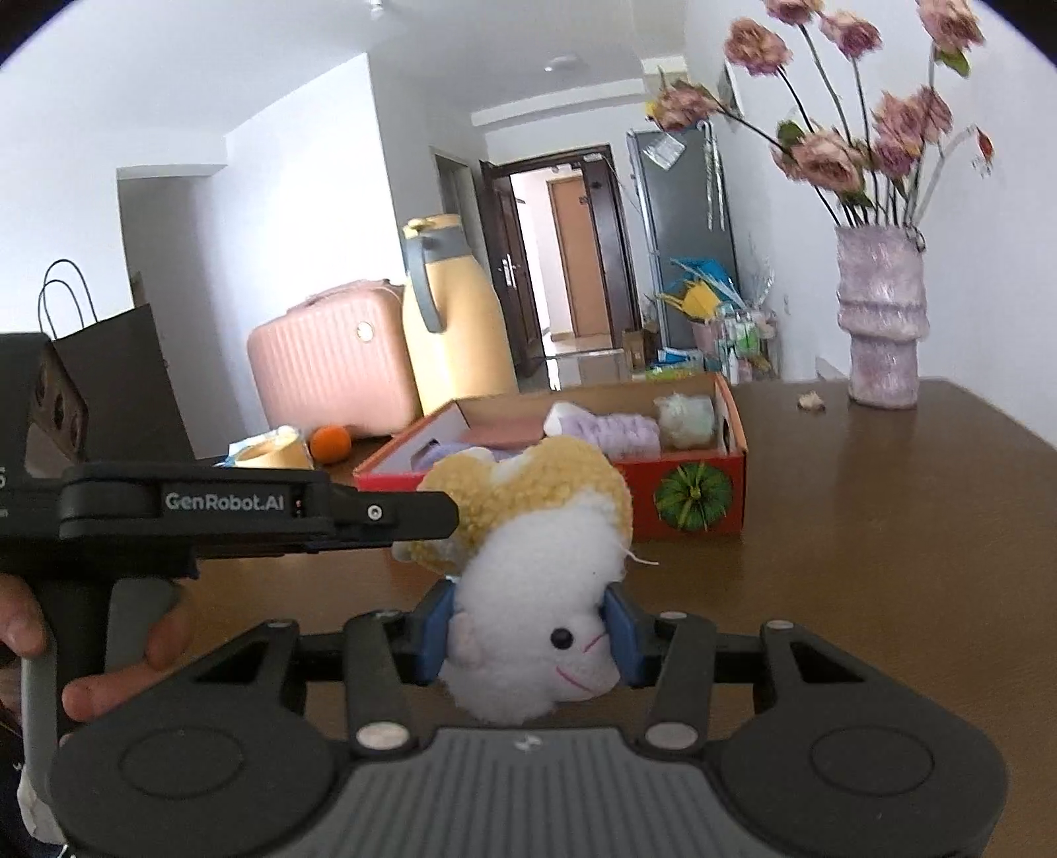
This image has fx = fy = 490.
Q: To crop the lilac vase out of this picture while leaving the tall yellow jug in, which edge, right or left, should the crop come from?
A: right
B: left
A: A
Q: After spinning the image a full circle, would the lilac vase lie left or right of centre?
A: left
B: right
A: B
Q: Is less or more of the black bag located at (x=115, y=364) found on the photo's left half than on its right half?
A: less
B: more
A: B
